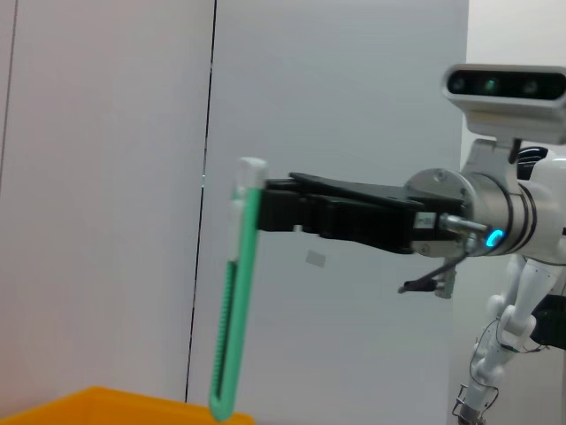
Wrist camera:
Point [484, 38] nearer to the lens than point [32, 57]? no
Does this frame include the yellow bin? yes
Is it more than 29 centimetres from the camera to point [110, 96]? yes
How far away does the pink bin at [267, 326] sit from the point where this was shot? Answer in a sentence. The camera can't see the pink bin from here.
